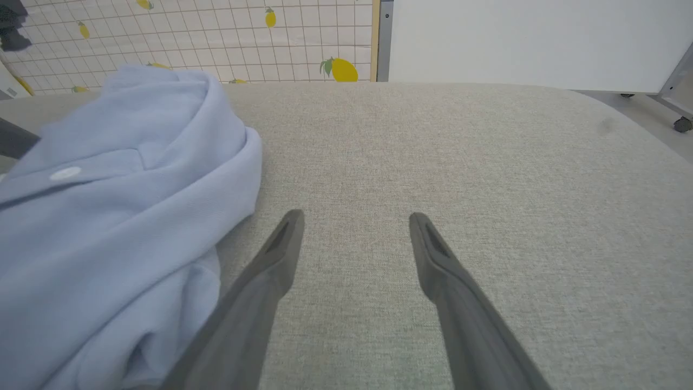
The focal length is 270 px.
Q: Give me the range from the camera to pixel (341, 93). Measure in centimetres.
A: 33.9 centimetres
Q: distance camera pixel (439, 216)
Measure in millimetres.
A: 180 millimetres
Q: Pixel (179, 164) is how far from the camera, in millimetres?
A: 137 millimetres
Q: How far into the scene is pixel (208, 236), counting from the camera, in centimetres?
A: 13.2 centimetres
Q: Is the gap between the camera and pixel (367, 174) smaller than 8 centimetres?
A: No
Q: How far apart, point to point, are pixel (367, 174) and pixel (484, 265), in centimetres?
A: 10.2 centimetres
